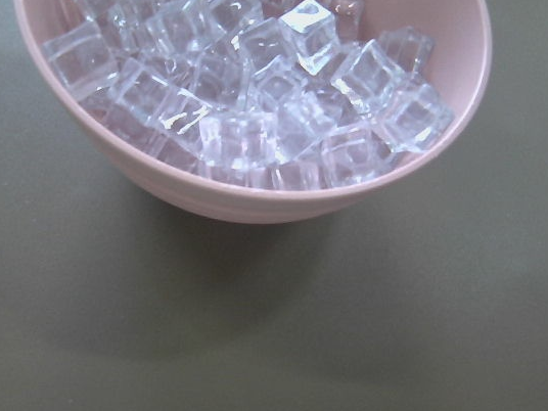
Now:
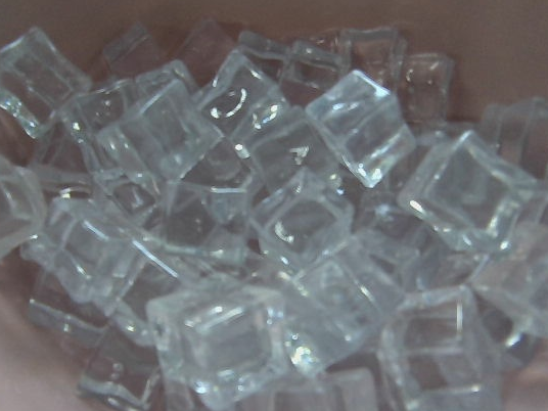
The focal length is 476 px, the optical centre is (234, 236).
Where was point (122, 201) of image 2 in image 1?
[157, 69]
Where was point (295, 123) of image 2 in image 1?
[272, 28]
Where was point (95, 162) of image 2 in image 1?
[132, 41]
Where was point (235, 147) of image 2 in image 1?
[231, 41]
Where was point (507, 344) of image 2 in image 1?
[384, 157]
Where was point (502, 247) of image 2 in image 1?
[384, 106]
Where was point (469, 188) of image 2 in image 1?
[370, 74]
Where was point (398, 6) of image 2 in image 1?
out of view
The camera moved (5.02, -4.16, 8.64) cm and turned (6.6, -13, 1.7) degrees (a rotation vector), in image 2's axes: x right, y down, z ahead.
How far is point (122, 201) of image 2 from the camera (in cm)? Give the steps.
In image 1: (157, 69)
Lens distortion: small
Corrected for the turn = (157, 69) rotated by (-6.6, 13, -1.7) degrees = (263, 131)
Shift in x = 263 - 122 = 141 px
Pixels from centre = 263 - 234 = 29 px
Depth = (focal length · move right - pixels from centre · move ahead) / shift = (476 · 5.02 - 29 · 8.64) / 141 = (2389.52 - 250.56) / 141 = 2138.96 / 141 = 15.2 cm
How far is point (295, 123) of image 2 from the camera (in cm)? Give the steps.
In image 1: (272, 28)
Lens distortion: small
Corrected for the turn = (272, 28) rotated by (-6.6, 13, -1.7) degrees = (375, 81)
Shift in x = 375 - 295 = 80 px
Pixels from centre = 375 - 234 = 141 px
Depth = (focal length · move right - pixels from centre · move ahead) / shift = (476 · 5.02 - 141 · 8.64) / 80 = (2389.52 - 1218.24) / 80 = 1171.28 / 80 = 14.6 cm
